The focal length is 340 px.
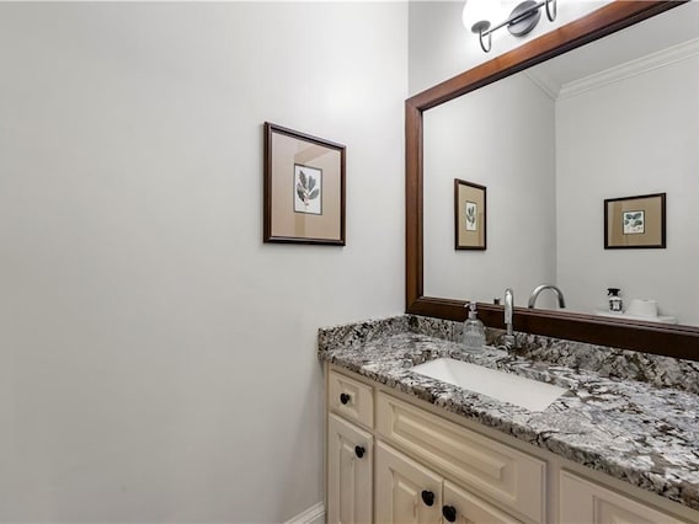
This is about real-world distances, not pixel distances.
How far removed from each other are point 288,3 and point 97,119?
2.78 ft

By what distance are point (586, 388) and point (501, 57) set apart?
4.08 ft

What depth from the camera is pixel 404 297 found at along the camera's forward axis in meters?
1.76

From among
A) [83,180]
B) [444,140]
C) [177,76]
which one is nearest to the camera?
[83,180]

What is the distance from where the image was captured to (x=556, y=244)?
1325 millimetres

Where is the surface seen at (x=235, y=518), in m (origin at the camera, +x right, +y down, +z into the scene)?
(-0.40, 0.89, 1.18)

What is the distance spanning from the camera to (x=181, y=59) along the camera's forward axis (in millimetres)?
1043

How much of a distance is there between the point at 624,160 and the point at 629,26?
0.41m

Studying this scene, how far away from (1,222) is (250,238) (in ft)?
2.08

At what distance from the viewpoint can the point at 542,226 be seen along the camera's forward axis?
1.37 meters

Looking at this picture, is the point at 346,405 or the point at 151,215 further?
the point at 346,405

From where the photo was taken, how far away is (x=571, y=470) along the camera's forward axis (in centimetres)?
75

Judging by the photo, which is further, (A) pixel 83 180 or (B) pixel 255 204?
(B) pixel 255 204

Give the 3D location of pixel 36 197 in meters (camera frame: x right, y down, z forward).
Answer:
(-0.78, -0.16, 0.82)

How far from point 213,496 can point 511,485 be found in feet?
3.03

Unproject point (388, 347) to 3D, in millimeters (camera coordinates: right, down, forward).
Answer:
(158, 359, 1454)

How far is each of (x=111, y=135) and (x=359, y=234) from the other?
972 millimetres

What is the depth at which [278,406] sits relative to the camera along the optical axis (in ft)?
4.22

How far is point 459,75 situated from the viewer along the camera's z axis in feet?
5.07

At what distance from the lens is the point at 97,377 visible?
0.91 m

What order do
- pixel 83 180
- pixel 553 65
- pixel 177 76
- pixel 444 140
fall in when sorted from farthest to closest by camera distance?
pixel 444 140
pixel 553 65
pixel 177 76
pixel 83 180

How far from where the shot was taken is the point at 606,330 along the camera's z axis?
117 cm

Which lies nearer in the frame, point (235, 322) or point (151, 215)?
point (151, 215)
